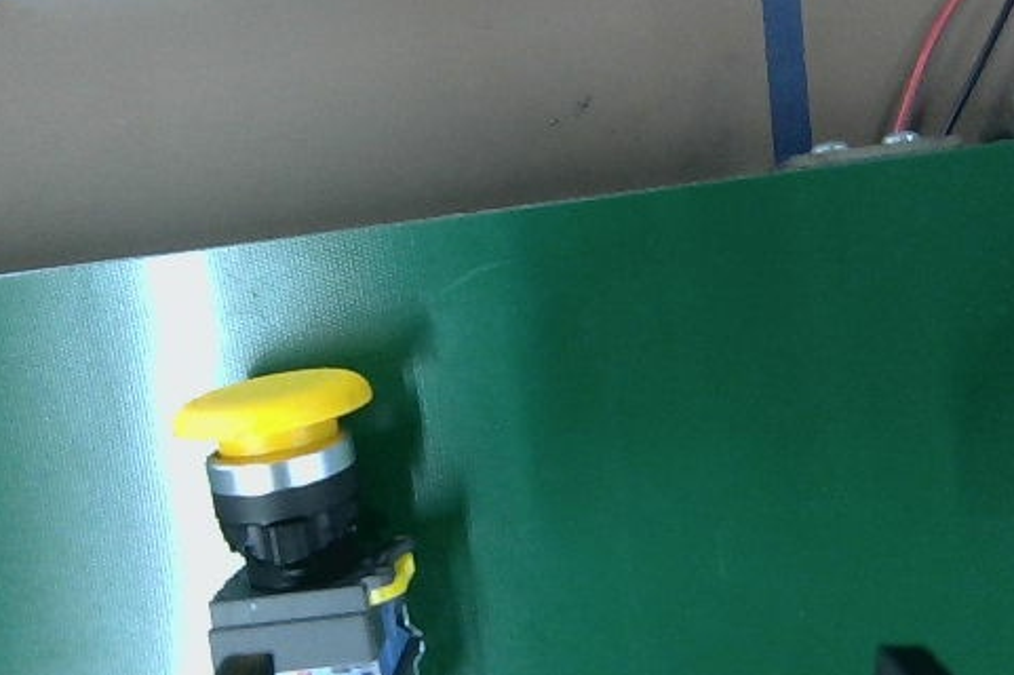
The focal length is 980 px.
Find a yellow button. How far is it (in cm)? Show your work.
Position in the image: (289, 412)
Edges: (175, 429), (367, 401)
Size in pixels = √((367 - 175)² + (429 - 401)²) = 194 px
Real size ≈ 3.8 cm
Depth = focal length × real size / size in pixels = 980 × 3.8 / 194 = 19.2 cm
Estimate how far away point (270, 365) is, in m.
0.215
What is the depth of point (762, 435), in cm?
20.3
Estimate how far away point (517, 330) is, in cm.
20.8
